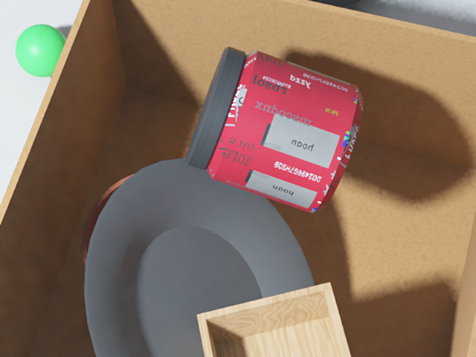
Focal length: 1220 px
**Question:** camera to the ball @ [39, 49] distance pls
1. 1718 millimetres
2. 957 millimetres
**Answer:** 2

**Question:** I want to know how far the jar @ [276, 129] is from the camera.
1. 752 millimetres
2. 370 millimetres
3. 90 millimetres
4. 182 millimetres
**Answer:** 1

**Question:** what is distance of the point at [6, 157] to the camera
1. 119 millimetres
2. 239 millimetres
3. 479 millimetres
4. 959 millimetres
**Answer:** 4

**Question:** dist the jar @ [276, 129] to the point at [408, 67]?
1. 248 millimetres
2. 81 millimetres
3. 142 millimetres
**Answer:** 3

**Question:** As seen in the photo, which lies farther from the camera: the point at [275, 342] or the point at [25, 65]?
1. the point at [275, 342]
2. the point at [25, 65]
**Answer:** 2

